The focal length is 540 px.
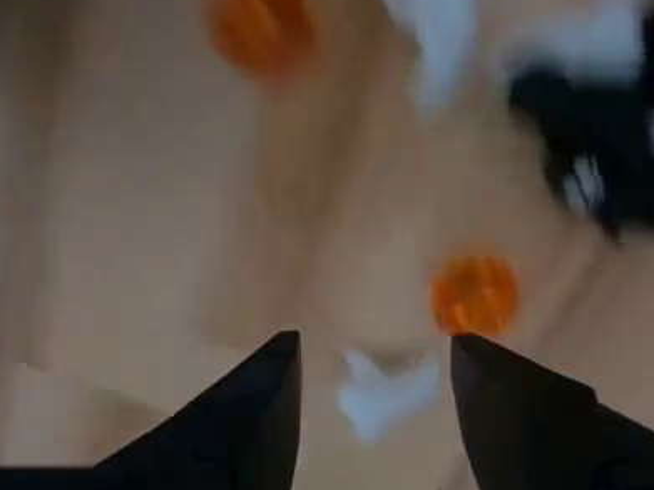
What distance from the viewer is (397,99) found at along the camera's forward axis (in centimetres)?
13.0

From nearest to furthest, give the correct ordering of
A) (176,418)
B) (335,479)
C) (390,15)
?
(176,418) → (390,15) → (335,479)

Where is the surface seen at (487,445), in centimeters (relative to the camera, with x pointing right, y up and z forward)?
(2.7, -3.3, 8.8)

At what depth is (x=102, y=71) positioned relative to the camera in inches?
5.20

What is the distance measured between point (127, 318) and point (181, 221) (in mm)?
34

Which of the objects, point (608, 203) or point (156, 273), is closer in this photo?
point (608, 203)

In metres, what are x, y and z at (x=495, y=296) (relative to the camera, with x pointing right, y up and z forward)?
(0.044, -0.014, 0.140)

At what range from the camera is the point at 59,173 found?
0.463 ft

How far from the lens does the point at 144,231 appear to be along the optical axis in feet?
0.475

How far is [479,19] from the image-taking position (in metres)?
0.123

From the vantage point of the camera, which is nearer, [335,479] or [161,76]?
[161,76]

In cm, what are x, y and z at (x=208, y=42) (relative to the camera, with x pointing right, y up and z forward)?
(-2.7, 4.7, 12.7)

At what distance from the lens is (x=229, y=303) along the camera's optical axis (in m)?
0.150

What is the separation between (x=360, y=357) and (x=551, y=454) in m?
0.087

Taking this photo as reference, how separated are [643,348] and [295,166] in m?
0.108

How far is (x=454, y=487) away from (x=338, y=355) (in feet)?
0.197

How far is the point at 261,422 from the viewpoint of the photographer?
0.068 metres

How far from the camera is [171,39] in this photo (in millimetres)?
128

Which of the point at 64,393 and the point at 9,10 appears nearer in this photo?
the point at 9,10

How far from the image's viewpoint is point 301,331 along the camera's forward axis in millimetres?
152

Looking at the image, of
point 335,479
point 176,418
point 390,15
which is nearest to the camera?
point 176,418

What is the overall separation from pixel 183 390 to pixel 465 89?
11.5 centimetres

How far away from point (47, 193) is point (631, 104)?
0.466 feet
